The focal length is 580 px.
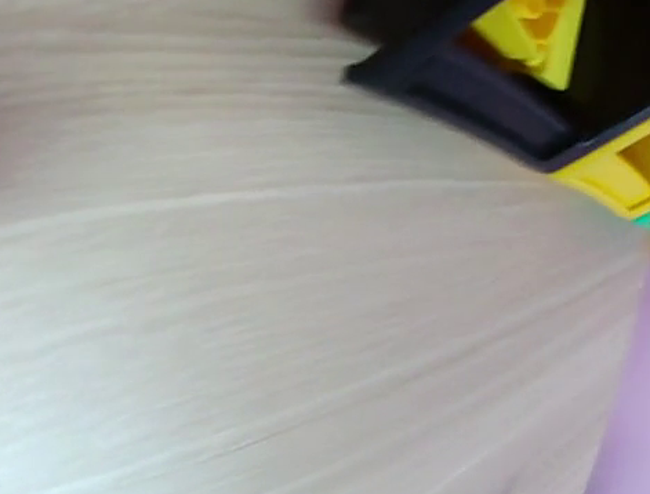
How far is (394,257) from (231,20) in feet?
0.38

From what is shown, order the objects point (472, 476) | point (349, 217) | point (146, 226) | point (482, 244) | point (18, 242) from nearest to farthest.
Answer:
1. point (18, 242)
2. point (146, 226)
3. point (349, 217)
4. point (482, 244)
5. point (472, 476)

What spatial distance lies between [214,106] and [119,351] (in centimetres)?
7.7

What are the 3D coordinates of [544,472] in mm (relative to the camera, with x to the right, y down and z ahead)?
(174, 183, 419)

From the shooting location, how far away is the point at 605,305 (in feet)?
1.33

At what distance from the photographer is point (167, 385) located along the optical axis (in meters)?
0.18

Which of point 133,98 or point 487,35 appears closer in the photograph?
point 133,98

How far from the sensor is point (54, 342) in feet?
0.49

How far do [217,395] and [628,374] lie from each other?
0.53m

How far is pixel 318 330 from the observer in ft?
0.71

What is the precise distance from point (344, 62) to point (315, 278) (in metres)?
0.08

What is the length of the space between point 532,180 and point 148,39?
0.21 metres

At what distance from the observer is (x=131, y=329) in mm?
166

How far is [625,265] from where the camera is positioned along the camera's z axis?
1.363 ft

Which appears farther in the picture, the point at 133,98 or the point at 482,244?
the point at 482,244

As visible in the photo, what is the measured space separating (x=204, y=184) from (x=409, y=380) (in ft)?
0.47

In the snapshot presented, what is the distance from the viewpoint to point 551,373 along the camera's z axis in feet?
1.21

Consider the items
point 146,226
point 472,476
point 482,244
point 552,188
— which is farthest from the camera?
point 472,476

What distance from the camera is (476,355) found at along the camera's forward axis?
0.968 ft

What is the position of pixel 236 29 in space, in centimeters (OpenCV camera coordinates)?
(-2.7, -6.4, 16.1)

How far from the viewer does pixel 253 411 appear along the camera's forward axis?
204mm

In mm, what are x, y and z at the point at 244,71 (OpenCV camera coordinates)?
(-25, -53, 168)

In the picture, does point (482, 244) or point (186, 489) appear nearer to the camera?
point (186, 489)
